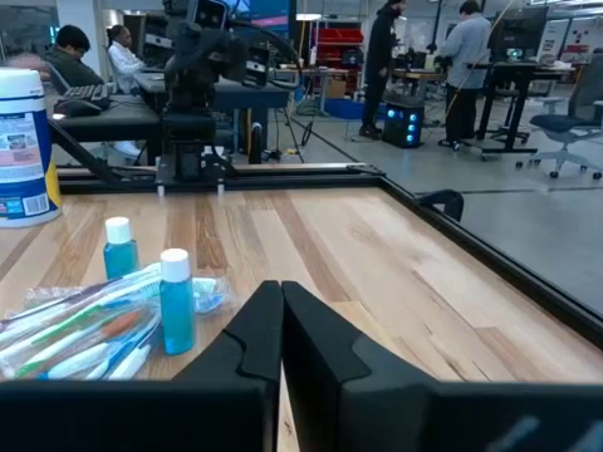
Q: In order to align with the white cap @ (175, 270), should the arm translate left or right? Answer in JSON.
A: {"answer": "left"}
Q: what correction lines the end effector up with the small teal bottle @ (179, 322)? horizontal and vertical
Measure in centimeters. Answer in JSON. Count left and up as positive.
A: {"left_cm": 6.4, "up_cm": -14.0}
Q: Compute the distance along the gripper's forward axis from the finger tips to the small teal bottle @ (179, 322). Measure in centimeters. Answer in JSON.
A: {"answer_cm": 20.0}
